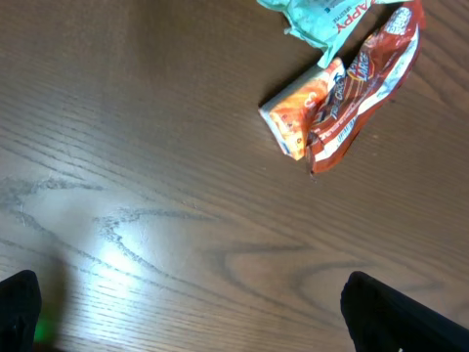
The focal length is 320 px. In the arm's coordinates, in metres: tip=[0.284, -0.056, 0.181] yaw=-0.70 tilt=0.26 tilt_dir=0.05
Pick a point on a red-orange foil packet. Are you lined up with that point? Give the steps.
Red-orange foil packet: pixel (381, 65)
Where the gripper would land: (147, 154)
Error right in the picture ~ 0.185 m
Error up in the picture ~ 0.076 m
Picture right, in the arm's axes = (cos(yaw), sin(yaw)) = (cos(-0.70), sin(-0.70)) = (0.765, -0.644)
Picture up, in the arm's axes = (-sin(yaw), cos(yaw)) = (0.644, 0.765)
Move = error right * picture right + error up * picture up = 0.185 * (0.765, -0.644) + 0.076 * (0.644, 0.765) = (0.190, -0.061) m
Target = tip + move = (0.284, -0.056) + (0.190, -0.061) = (0.474, -0.117) m
Length of the move = sqrt(0.190**2 + (-0.061)**2) = 0.200 m
Lined up (within 0.02 m)? 0.200 >= 0.02, so no
